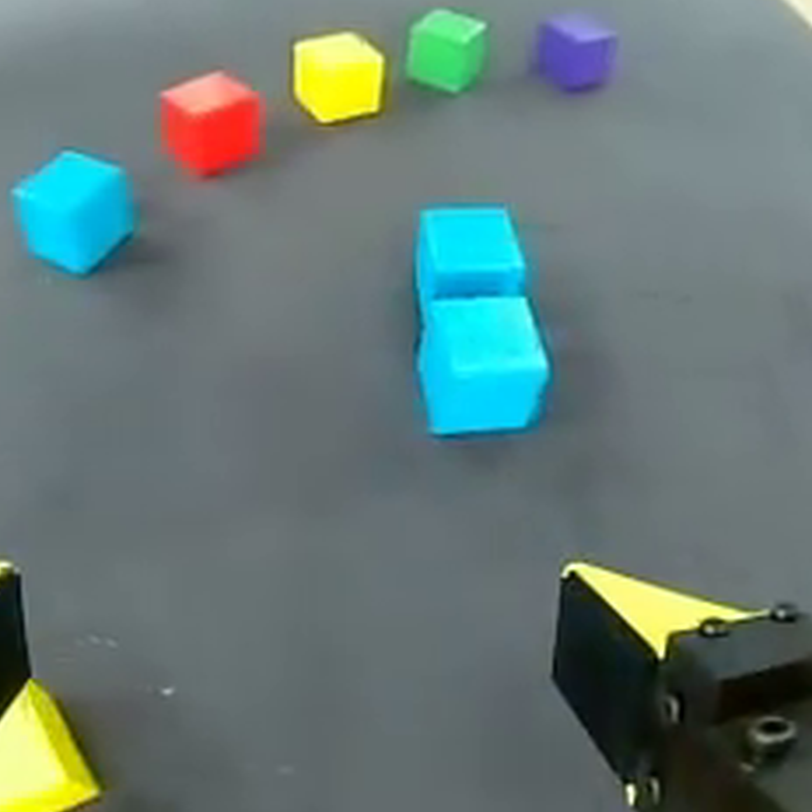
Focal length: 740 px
> Would a coin placed midway between the blue cube located at (71, 204) and the green cube located at (446, 61) be on the right of the green cube located at (446, 61) in the photo?
no
> Suppose the image is rotated 180 degrees. Which of the green cube located at (446, 61) or the blue cube located at (71, 204) would end up nearer the top edge?
the blue cube
> If you pan a magnifier upward starting at the photo's bottom edge, which of the blue cube located at (71, 204) or the green cube located at (446, 61) does it pass over first?
the blue cube
> Suppose the red cube located at (211, 117) gets carried past the blue cube located at (71, 204) to its far side. Would it go right or left across the image?
left
